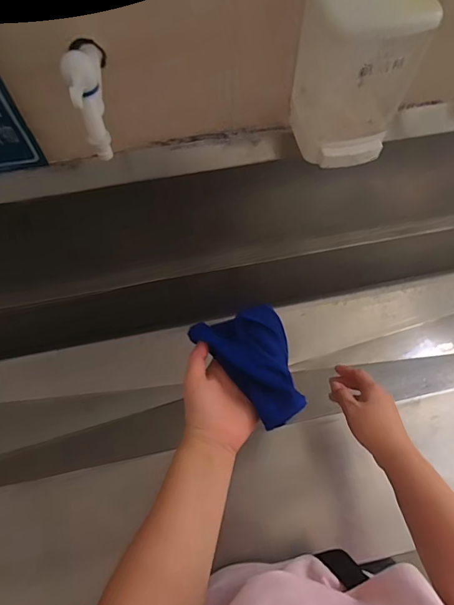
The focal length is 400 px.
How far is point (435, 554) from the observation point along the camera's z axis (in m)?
0.383

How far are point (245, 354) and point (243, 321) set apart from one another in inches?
1.56

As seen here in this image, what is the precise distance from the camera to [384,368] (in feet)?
2.892

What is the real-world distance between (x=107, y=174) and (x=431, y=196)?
28.14 inches

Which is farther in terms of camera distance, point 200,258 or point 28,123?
point 200,258

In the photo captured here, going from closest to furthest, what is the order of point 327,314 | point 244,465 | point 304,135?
1. point 304,135
2. point 244,465
3. point 327,314

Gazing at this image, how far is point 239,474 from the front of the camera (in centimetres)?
73.4

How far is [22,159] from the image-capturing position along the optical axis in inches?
20.36

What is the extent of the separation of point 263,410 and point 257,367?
4.8 cm

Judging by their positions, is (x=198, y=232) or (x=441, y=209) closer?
(x=198, y=232)

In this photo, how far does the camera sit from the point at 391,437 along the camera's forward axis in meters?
0.444

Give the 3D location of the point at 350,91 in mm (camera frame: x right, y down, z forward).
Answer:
(161, -275, 526)

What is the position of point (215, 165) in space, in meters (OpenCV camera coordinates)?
(-0.017, -0.199, 0.586)

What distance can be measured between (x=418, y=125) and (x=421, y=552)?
23.89 inches

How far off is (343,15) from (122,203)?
0.460 m

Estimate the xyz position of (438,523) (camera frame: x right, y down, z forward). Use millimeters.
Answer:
(205, 214, 390)

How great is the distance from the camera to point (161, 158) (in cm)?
57.4

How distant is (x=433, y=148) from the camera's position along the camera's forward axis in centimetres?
86.5

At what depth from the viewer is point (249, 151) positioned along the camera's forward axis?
1.928 ft

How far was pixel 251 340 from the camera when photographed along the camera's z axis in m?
0.470

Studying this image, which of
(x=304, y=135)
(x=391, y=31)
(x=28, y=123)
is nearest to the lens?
(x=391, y=31)

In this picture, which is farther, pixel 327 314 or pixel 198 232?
pixel 327 314

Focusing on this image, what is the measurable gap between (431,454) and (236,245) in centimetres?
50.4
